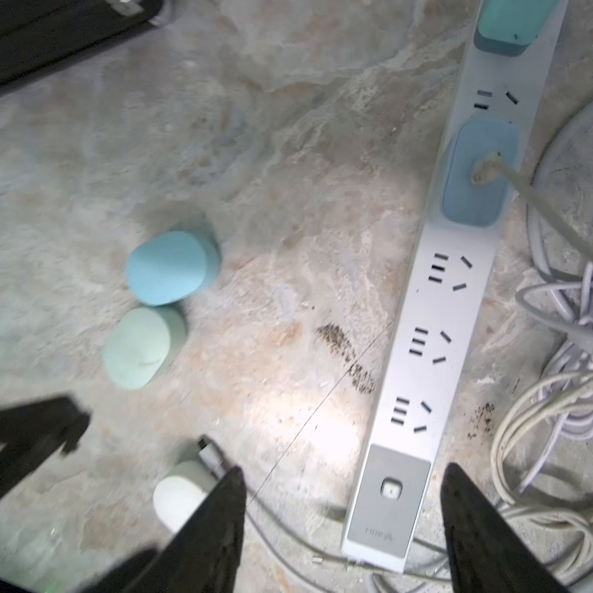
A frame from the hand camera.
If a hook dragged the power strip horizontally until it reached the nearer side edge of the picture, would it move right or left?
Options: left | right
right
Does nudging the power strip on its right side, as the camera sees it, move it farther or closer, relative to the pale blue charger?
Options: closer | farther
closer
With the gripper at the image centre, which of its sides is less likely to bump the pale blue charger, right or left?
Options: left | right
right
